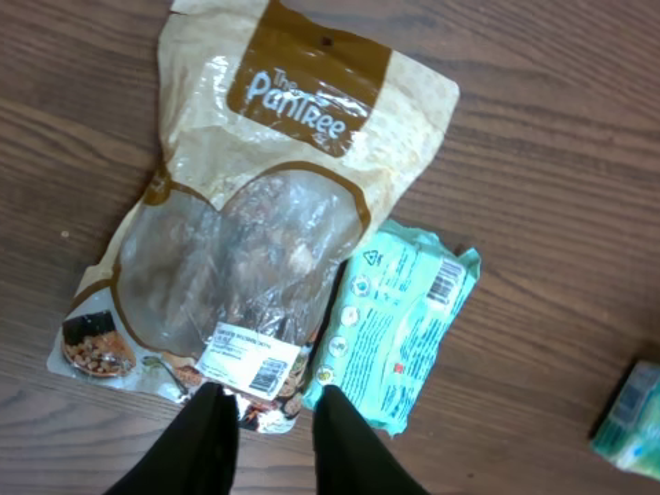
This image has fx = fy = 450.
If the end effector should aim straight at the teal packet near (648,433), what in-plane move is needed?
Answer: Right 263 mm / down 178 mm
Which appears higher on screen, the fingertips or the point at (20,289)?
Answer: The point at (20,289)
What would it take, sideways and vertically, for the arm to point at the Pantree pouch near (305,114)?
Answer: Right 19 mm / up 34 mm
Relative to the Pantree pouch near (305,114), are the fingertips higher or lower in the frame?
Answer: Lower
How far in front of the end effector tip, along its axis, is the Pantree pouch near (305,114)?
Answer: 159 mm
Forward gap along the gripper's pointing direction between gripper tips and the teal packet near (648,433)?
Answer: 149 mm
